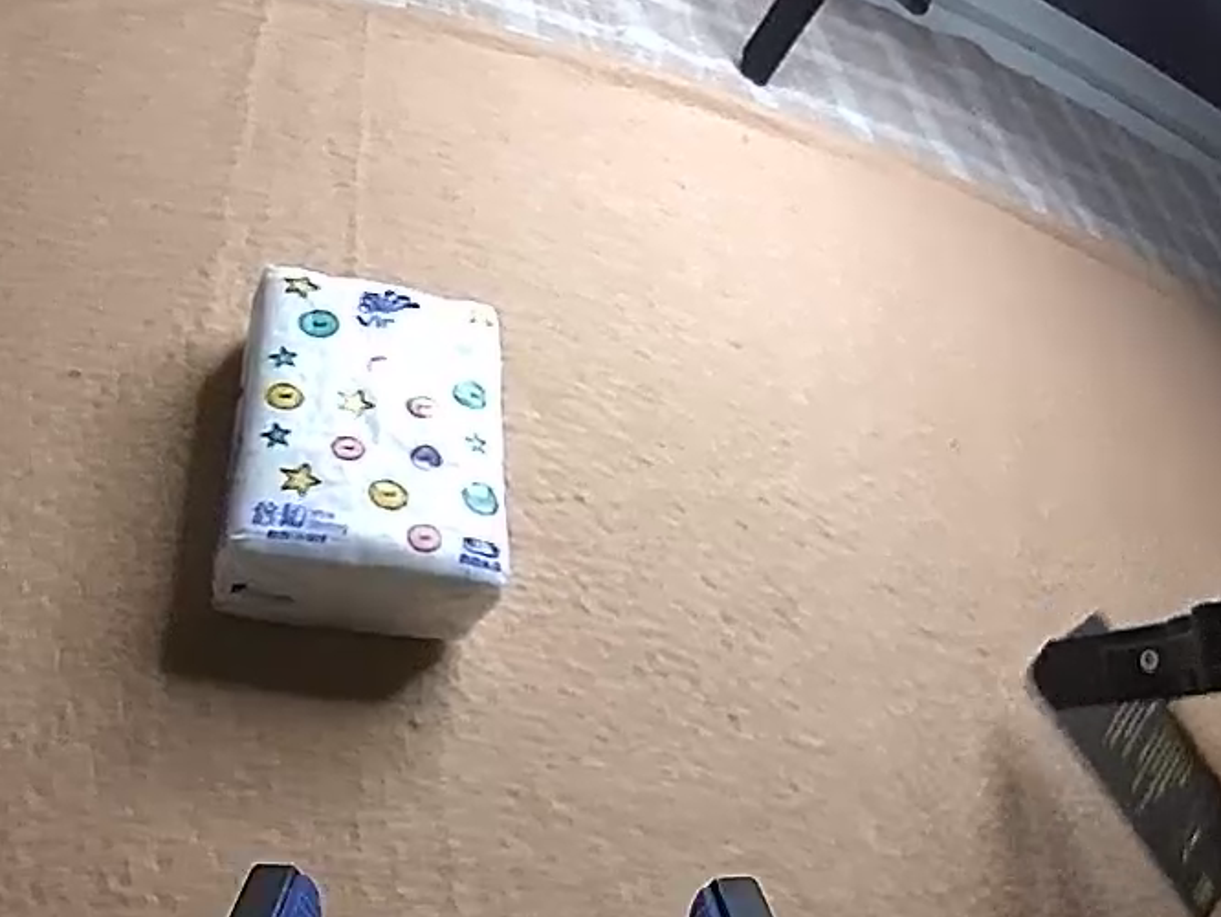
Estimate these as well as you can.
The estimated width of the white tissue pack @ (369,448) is 5.4 centimeters.
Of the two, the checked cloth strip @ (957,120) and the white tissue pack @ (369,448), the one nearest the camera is the white tissue pack.
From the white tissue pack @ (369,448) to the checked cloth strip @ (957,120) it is 38.4 centimeters.
